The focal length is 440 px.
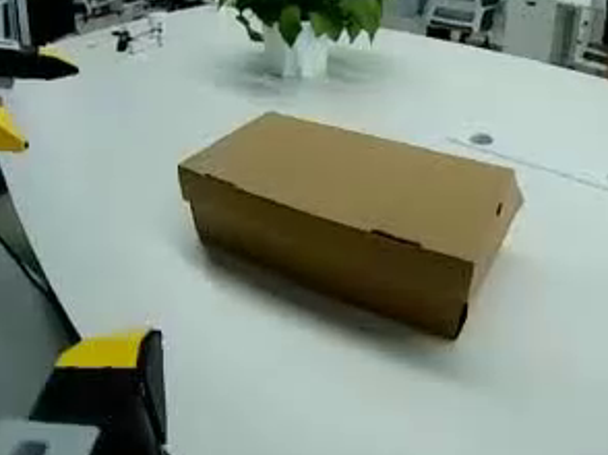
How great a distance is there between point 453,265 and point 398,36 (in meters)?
1.115

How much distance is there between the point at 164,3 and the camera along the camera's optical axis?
15.862 feet

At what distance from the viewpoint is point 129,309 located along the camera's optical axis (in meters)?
0.397

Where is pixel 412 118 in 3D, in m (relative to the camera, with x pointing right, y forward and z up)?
(0.184, 0.710, 0.185)

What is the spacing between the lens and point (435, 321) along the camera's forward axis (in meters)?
0.347

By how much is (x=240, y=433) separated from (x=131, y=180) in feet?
1.346

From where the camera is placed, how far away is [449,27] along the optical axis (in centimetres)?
314.6

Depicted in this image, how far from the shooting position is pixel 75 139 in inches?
28.02

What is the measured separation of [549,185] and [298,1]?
573mm

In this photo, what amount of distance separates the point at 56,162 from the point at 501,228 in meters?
0.666

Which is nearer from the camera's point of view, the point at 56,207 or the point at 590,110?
the point at 56,207

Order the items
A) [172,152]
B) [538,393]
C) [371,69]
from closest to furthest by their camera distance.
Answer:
[538,393] < [172,152] < [371,69]

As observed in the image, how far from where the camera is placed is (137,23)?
150.5cm

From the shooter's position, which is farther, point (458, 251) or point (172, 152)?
point (172, 152)

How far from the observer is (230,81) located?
0.909 metres

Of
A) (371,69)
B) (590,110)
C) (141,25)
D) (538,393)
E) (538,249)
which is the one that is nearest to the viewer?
(538,393)

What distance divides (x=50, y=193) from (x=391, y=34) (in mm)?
1084

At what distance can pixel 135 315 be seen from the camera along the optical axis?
39.0cm

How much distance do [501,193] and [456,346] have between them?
0.140m

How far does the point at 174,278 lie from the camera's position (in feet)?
1.415

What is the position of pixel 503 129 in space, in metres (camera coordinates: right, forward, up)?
(0.330, 0.658, 0.160)

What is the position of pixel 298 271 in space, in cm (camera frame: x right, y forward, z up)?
(-0.6, 41.1, -4.2)
